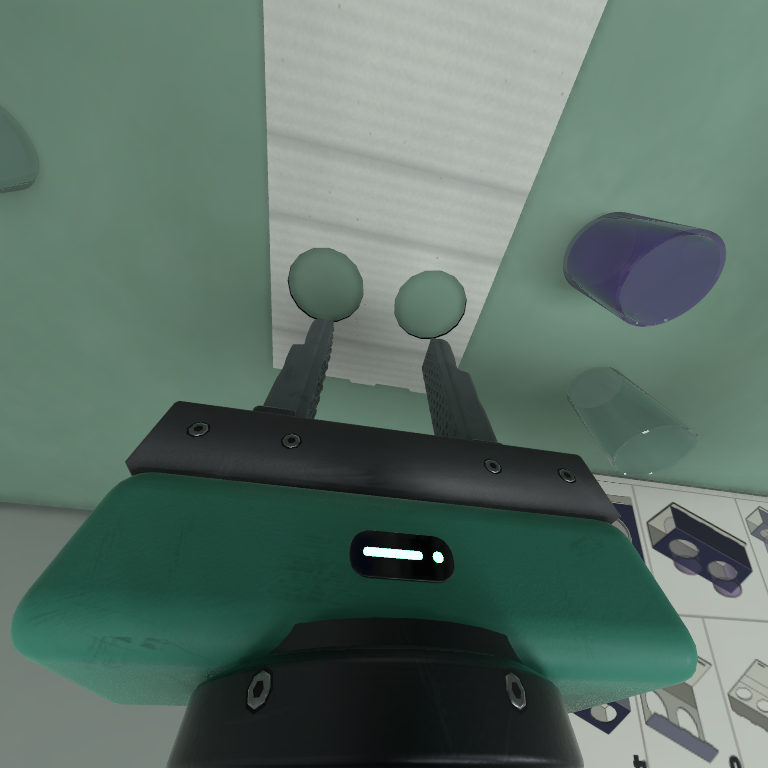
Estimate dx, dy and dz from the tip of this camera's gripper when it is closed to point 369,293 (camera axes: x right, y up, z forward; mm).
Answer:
(-9, 50, 75)

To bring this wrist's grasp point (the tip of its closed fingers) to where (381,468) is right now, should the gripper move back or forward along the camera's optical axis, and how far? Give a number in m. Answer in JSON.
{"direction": "back", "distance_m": 0.094}

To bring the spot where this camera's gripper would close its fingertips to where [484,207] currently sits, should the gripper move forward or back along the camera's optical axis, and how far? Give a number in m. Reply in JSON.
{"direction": "forward", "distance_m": 0.040}

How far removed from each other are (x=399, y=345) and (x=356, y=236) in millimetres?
94

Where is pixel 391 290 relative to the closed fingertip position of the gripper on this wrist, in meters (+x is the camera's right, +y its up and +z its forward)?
(0.008, 0.052, 0.073)

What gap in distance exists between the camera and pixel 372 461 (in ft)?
0.233

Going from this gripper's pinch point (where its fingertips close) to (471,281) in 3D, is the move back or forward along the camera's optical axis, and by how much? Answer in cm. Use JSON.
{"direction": "forward", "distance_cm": 6.9}

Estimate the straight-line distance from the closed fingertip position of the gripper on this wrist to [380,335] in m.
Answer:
0.099

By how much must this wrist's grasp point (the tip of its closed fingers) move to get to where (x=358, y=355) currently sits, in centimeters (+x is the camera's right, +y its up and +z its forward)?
(-2.1, 0.5, 10.8)

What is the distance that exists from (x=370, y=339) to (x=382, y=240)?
0.262 ft

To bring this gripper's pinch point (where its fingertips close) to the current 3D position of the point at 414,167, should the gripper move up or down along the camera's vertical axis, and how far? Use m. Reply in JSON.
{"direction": "up", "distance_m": 0.115}

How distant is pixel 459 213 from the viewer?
0.205 metres

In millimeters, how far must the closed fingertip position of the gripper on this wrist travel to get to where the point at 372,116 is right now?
135

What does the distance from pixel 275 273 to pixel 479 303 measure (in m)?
0.161

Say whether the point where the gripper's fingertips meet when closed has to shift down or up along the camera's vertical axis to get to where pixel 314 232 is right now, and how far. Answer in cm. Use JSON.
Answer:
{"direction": "up", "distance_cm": 8.5}

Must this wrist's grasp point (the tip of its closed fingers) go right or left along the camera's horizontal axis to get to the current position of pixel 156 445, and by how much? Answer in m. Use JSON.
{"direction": "left", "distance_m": 0.046}

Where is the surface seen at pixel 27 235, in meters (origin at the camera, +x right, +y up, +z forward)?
(-0.253, 0.106, 0.215)

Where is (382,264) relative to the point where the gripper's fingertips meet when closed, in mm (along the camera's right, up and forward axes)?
(1, 68, 62)

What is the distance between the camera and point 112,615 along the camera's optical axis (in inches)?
1.63

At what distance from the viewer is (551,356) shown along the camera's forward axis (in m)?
0.277
